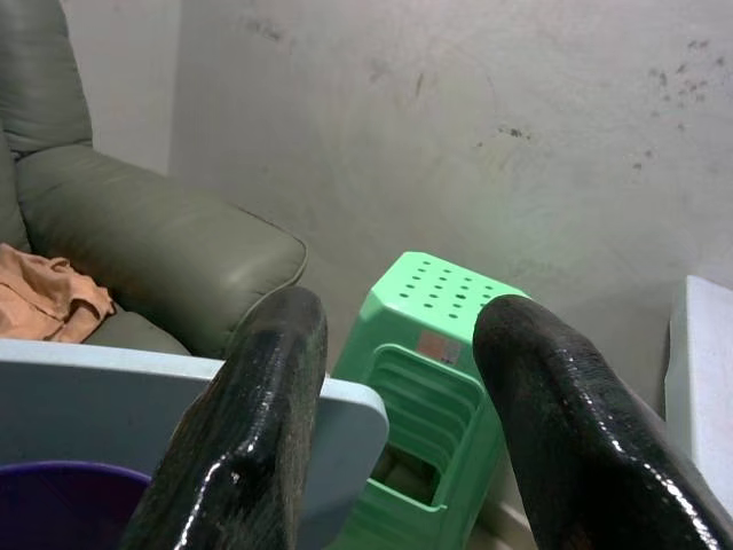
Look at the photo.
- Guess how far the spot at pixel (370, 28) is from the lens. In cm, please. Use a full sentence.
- The spot at pixel (370, 28) lies at roughly 98.1cm from the camera.
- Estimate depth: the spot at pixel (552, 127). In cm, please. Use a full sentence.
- The estimated depth of the spot at pixel (552, 127) from the camera is 84.1cm.
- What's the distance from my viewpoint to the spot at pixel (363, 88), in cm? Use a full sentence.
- The spot at pixel (363, 88) lies at roughly 102.0cm from the camera.
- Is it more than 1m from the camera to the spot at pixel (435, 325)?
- Nope.
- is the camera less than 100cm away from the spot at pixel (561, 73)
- Yep.
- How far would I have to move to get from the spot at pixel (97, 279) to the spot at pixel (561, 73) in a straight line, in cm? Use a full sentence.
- In the real scene, the spot at pixel (97, 279) and the spot at pixel (561, 73) are separated by 89.1cm, point to point.
